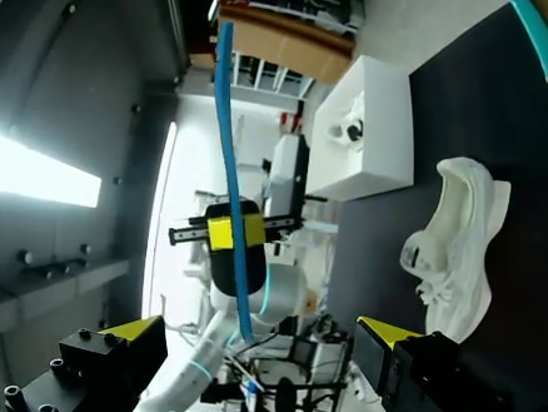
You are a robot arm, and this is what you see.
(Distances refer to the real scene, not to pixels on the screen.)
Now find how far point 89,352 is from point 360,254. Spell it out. seventy-three centimetres
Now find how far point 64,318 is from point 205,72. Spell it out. five hundred sixteen centimetres
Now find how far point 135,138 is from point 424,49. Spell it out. four hundred ninety-two centimetres
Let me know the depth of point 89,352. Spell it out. six centimetres
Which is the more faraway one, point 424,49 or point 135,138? point 135,138
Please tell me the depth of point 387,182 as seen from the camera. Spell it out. fifty-five centimetres
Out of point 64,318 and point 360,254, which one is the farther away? point 64,318
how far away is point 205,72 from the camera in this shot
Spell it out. four hundred eighty-five centimetres
